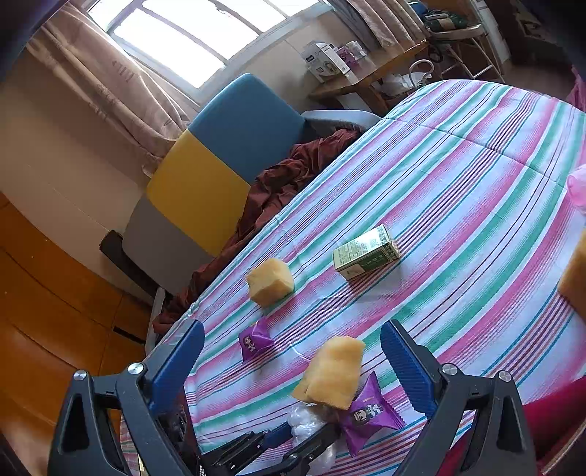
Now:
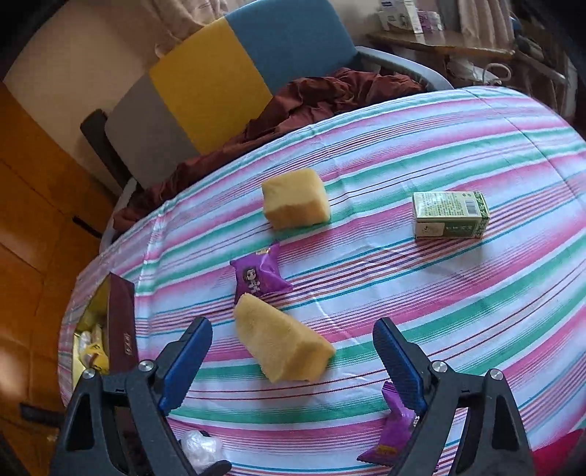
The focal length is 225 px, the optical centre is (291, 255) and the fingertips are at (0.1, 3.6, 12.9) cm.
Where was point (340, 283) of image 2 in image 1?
[305, 330]
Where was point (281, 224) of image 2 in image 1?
[264, 302]
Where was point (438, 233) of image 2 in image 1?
[361, 271]
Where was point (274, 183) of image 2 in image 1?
[252, 275]
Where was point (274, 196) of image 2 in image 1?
[254, 285]
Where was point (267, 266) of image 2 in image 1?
[257, 332]
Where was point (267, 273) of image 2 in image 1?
[257, 337]
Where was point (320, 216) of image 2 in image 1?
[286, 290]
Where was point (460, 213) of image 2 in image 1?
[365, 251]
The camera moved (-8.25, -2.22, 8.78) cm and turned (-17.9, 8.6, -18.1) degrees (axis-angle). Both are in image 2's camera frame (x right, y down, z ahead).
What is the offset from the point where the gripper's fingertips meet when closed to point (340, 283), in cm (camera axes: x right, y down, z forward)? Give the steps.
Same point in image 1: (305, 330)
Lens distortion: small
Corrected for the turn = (305, 330) rotated by (17.9, -8.6, 18.1) degrees = (259, 254)
Shift in x = 259 - 340 = -81 px
Pixels from centre = 259 - 291 = -32 px
Depth = (focal length * move right - pixels from centre * move ahead) / shift = (225 * (-8.25) - (-32) * 8.78) / (-81) = (-1856.25 - (-280.96)) / (-81) = -1575.29 / (-81) = 19.4 cm
Right of the camera = (x - centre x) * depth / focal length = (340 - 291) * 19.4 / 225 = 4.2 cm
Down from the camera = (y - centre y) * depth / focal length = (283 - 255) * 19.4 / 225 = 2.4 cm
Offset = (right, down, depth) - fingertips = (4.2, 2.4, 19.4) - (0.1, 3.6, 12.9) = (4.1, -1.2, 6.5) cm
Is that point where the fingertips would close? no
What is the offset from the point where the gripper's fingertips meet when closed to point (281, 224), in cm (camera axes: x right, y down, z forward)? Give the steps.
Same point in image 1: (264, 302)
Lens distortion: small
Corrected for the turn = (264, 302) rotated by (17.9, -8.6, 18.1) degrees = (227, 216)
Shift in x = 227 - 281 = -54 px
Pixels from centre = 227 - 291 = -64 px
Depth = (focal length * move right - pixels from centre * move ahead) / shift = (225 * (-8.25) - (-64) * 8.78) / (-54) = (-1856.25 - (-561.92)) / (-54) = -1294.33 / (-54) = 24.0 cm
Right of the camera = (x - centre x) * depth / focal length = (281 - 291) * 24.0 / 225 = -1.1 cm
Down from the camera = (y - centre y) * depth / focal length = (224 - 255) * 24.0 / 225 = -3.3 cm
Offset = (right, down, depth) - fingertips = (-1.1, -3.3, 24.0) - (0.1, 3.6, 12.9) = (-1.2, -6.9, 11.1) cm
Is that point where the fingertips would close? no
